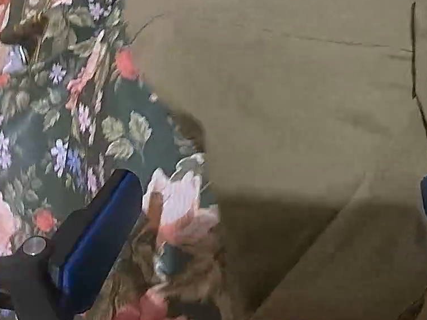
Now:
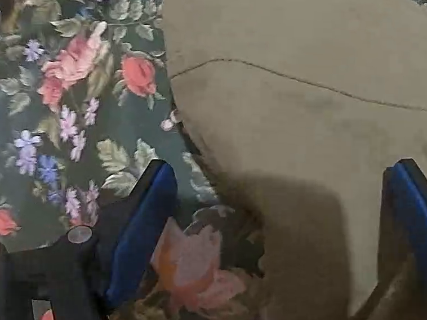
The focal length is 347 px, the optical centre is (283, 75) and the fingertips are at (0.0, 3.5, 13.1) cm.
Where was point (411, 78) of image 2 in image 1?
[361, 18]
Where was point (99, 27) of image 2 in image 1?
[100, 35]
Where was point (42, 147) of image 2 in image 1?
[69, 145]
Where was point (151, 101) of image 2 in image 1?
[141, 81]
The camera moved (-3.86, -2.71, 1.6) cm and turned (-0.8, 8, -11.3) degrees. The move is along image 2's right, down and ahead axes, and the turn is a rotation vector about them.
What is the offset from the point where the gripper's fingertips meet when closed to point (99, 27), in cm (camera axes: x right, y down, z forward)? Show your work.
Same point in image 1: (100, 35)
Lens distortion: too large to triangulate
Depth by eye ≈ 16.1 cm
Right of the camera ≈ -9.5 cm
Down from the camera ≈ -2.5 cm
Offset = (right, down, depth) − fingertips = (-9.5, -2.5, 16.1) − (0.0, 3.5, 13.1) = (-9.5, -6.0, 3.0) cm
Would closing now pinch that exact spot? no
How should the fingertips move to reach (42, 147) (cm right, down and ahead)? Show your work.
Same point in image 1: (69, 145)
Lens distortion: large, but it mostly cancels out here
Corrected for the turn = (69, 145) rotated by (0.8, -8, 11.3) degrees = (-15, 94)
Disparity in x = -15 − 42 = -57 px
Pixels from centre = -15 − 283 = -298 px
Depth = (focal length × move right − pixels from centre × move ahead) ÷ disparity = (347 × (-3.86) − (-298) × 1.6) ÷ (-57) = (-1339.42 − (-476.8)) ÷ (-57) = -862.62 ÷ (-57) = 15.1 cm
Right of the camera ≈ -13.0 cm
Down from the camera ≈ 3.9 cm
Offset = (right, down, depth) − fingertips = (-13.0, 3.9, 15.1) − (0.0, 3.5, 13.1) = (-13.0, 0.4, 2.0) cm
Would closing now pinch that exact spot? no
